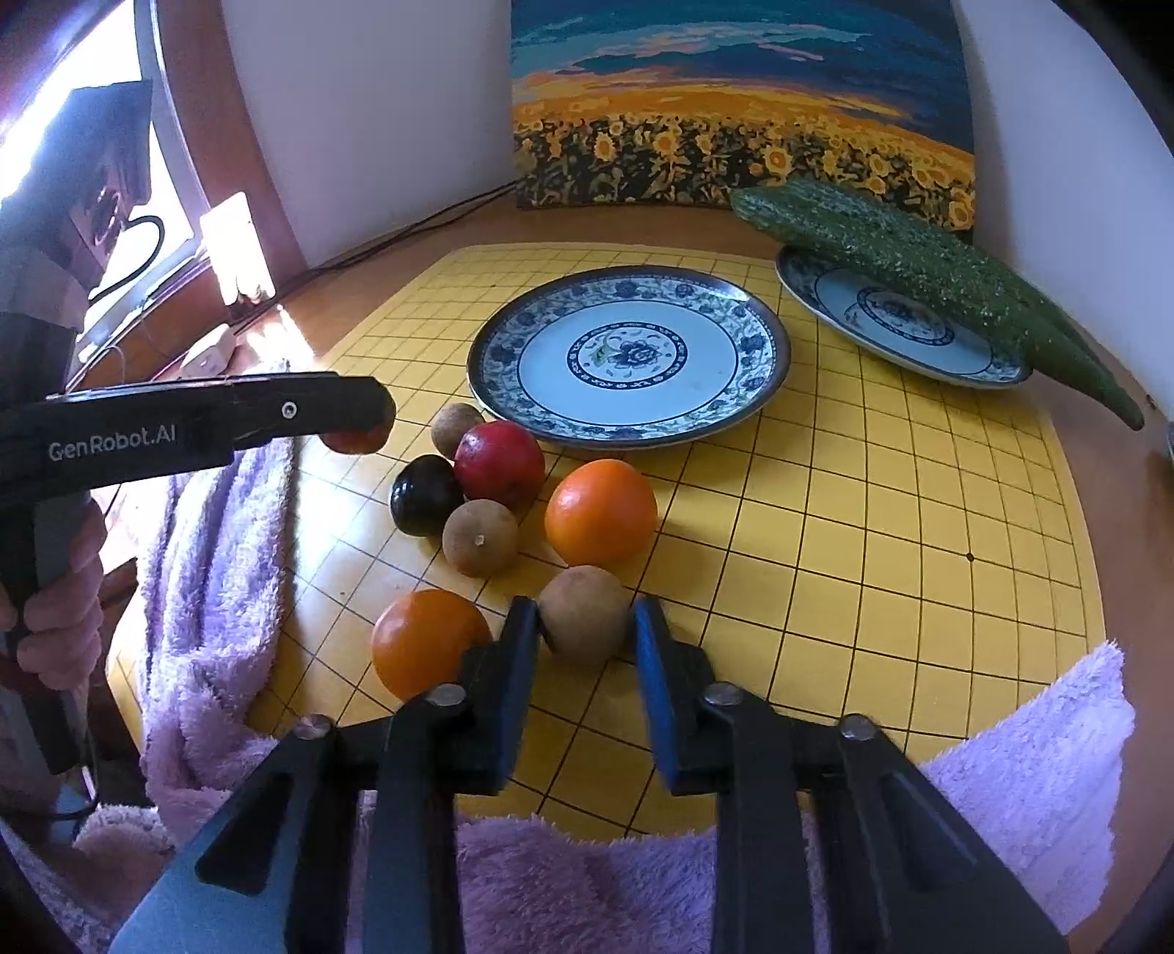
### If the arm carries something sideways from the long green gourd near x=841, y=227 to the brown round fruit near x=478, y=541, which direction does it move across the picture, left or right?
left

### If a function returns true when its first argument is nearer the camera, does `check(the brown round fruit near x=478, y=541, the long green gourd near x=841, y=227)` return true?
yes

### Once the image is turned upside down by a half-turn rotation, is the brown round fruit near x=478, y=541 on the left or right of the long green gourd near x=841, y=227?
right

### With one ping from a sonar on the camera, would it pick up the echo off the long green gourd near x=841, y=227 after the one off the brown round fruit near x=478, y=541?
yes

